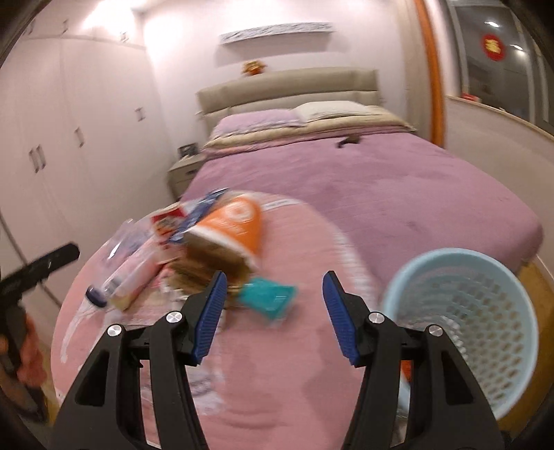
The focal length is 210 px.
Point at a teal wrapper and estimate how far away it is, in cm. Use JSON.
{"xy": [268, 297], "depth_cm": 21.1}
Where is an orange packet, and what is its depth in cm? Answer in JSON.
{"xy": [239, 221], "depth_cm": 28.1}
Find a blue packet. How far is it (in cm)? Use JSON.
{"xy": [199, 211], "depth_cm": 30.4}
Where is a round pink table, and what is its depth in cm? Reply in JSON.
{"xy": [294, 380], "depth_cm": 15.4}
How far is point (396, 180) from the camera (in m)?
0.79
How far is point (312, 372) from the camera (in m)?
0.16
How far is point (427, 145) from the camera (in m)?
1.13
